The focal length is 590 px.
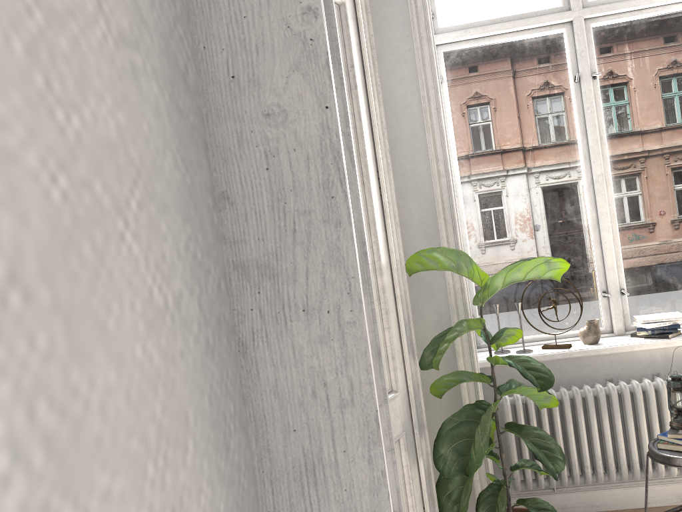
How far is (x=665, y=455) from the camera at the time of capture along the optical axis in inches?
108

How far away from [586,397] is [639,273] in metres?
0.87

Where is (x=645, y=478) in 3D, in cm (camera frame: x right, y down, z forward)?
(166, 118, 322)

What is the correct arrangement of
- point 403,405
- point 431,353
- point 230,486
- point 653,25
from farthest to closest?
1. point 653,25
2. point 431,353
3. point 403,405
4. point 230,486

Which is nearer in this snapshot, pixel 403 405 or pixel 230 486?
pixel 230 486

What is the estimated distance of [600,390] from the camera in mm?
3203

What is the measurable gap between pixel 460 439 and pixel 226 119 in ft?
8.13

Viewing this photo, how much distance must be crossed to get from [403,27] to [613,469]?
264cm

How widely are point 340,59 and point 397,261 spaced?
53.3 inches

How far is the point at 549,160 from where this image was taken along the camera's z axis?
359 centimetres

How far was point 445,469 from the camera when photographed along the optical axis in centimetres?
244

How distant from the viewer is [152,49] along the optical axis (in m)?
0.19

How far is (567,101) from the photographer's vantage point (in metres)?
3.57

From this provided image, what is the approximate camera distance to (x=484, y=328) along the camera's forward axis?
271cm

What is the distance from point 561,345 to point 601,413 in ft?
1.41

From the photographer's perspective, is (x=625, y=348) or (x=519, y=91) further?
(x=519, y=91)

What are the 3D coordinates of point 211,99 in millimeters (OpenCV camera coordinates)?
(-50, -63, 229)

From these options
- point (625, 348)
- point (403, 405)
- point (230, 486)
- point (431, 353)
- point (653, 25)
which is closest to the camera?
point (230, 486)

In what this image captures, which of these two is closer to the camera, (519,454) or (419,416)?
(419,416)

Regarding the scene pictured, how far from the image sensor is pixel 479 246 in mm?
3649

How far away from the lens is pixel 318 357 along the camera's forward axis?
23cm

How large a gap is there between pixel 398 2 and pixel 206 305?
3.29m

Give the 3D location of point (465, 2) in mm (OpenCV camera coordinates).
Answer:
(761, -1583, 3616)
